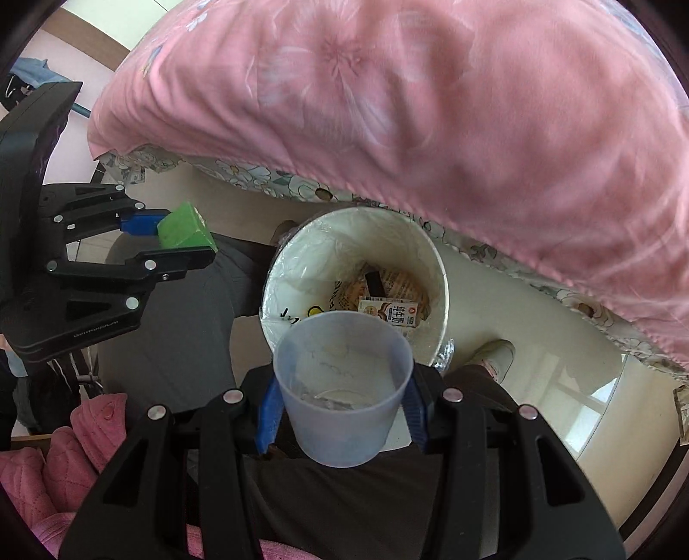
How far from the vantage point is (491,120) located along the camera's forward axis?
0.316ft

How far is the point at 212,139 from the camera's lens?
0.733ft

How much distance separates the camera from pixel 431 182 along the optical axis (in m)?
0.16

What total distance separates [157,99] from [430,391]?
35.1 cm

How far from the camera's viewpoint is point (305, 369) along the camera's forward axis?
118 millimetres

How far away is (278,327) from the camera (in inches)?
14.76

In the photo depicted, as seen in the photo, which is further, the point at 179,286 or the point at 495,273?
the point at 495,273

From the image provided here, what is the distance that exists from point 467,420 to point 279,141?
0.747 ft

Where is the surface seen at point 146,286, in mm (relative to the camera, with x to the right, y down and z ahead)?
(-102, 2, 111)

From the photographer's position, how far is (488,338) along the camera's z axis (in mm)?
516

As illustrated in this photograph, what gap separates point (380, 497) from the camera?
0.16 m

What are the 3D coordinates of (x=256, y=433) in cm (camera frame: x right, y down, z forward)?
(-2.5, 4.5, 6.7)

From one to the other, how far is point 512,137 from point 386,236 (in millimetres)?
304

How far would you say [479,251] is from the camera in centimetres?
26.0

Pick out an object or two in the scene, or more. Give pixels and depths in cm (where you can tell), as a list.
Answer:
- green block (185,230): 14.0 cm
- translucent plastic cup (342,387)

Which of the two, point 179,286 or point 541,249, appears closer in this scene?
point 541,249

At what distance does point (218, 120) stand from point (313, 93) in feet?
0.37

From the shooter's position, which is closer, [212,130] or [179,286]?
[212,130]
